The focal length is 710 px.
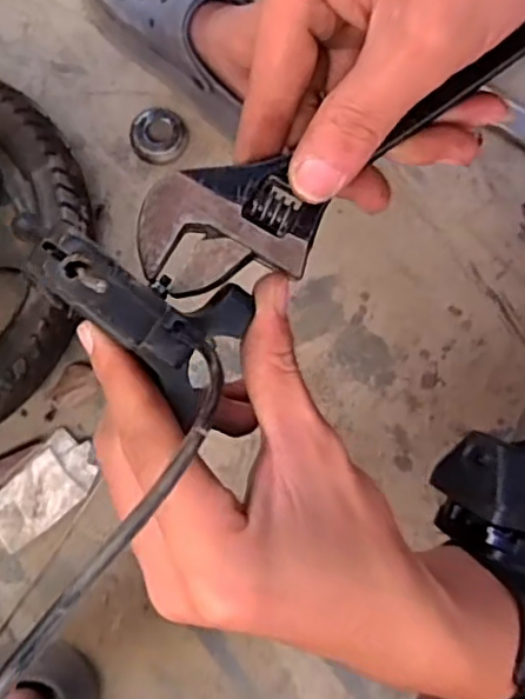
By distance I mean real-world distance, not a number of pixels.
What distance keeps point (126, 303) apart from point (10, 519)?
1.556ft

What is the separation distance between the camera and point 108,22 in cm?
64.6

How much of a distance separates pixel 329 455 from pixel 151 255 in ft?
0.278

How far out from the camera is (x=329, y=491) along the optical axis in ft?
0.764

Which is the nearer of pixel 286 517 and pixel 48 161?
pixel 286 517

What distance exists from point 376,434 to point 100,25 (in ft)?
1.515

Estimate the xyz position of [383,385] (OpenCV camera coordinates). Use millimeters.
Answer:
(100, 27, 648)

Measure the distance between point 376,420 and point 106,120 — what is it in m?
0.369

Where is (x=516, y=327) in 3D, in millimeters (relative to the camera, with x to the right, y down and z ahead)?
(217, -24, 668)

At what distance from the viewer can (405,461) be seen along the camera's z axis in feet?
2.108

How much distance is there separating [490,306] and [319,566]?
1.622 ft

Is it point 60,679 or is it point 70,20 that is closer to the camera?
point 60,679

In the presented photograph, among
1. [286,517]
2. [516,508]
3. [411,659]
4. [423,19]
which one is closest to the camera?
[423,19]

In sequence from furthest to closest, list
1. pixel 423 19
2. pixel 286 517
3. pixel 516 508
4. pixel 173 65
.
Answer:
pixel 173 65, pixel 516 508, pixel 286 517, pixel 423 19

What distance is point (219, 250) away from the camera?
0.752 feet

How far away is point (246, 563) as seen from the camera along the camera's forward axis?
0.690 feet

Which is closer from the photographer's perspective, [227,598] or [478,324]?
[227,598]

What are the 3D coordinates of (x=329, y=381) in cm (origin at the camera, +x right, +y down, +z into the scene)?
(5.4, 2.4, 63.8)

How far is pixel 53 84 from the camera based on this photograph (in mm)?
651

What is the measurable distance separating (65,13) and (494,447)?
59.8 centimetres

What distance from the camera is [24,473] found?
611 millimetres

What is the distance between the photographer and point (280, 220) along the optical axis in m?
0.236

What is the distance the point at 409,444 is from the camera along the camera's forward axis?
0.645m
